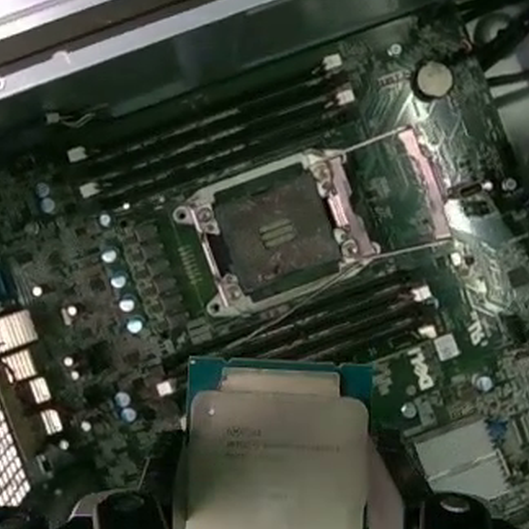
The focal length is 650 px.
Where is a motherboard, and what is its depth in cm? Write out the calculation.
Position in the image: (315, 206)
Endpoints: (20, 400), (528, 256)
Size in pixels = √((528 - 20)² + (400 - 256)²) = 528 px
Physical size ≈ 29.4 cm
Depth = focal length · physical size / size in pixels = 650 · 29.4 / 528 = 36.2 cm
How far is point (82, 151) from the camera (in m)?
0.35
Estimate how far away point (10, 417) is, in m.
0.33
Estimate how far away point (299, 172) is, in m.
0.37
